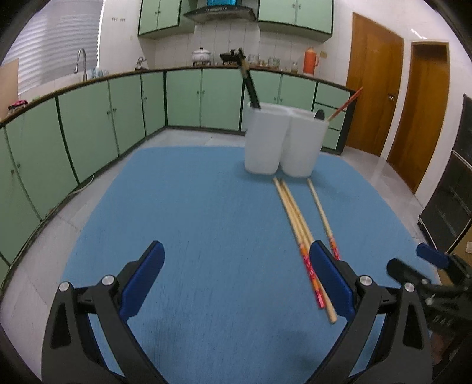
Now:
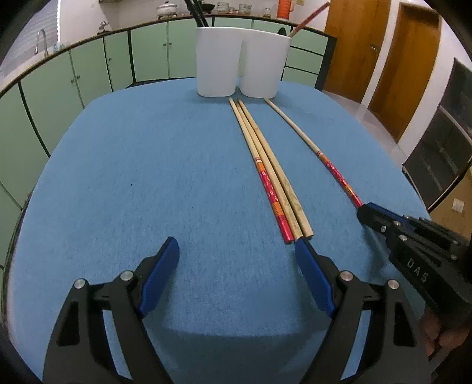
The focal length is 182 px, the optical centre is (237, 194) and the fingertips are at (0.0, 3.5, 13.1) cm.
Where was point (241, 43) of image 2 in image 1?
[287, 128]
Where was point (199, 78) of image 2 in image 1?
[249, 156]
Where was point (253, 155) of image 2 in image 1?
[297, 240]
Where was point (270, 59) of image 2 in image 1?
[310, 143]
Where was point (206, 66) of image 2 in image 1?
[258, 147]
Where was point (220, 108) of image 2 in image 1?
[266, 187]
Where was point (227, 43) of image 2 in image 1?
[275, 127]
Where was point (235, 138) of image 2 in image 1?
[281, 222]
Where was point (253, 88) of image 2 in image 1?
[294, 168]
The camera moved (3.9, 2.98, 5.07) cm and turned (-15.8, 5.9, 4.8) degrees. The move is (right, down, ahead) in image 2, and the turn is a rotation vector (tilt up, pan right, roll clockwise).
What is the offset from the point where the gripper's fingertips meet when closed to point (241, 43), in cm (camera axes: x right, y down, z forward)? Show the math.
In image 1: (287, 128)
Lens distortion: too large to triangulate
Estimated depth ≈ 19.9 cm
Right of the camera ≈ 0.5 cm
Down from the camera ≈ -22.1 cm
Offset = (right, down, depth) - fingertips = (0.5, -22.1, 19.9) - (0.0, 3.5, 13.1) = (0.5, -25.6, 6.8) cm
If I closed now, would that point be between the fingertips? no
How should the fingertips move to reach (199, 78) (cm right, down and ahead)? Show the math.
In image 1: (249, 156)
Lens distortion: too large to triangulate
Estimated depth ≈ 24.3 cm
Right of the camera ≈ -6.1 cm
Down from the camera ≈ -18.5 cm
Offset = (right, down, depth) - fingertips = (-6.1, -18.5, 24.3) - (0.0, 3.5, 13.1) = (-6.1, -22.0, 11.2) cm
If I closed now, would that point be between the fingertips? no
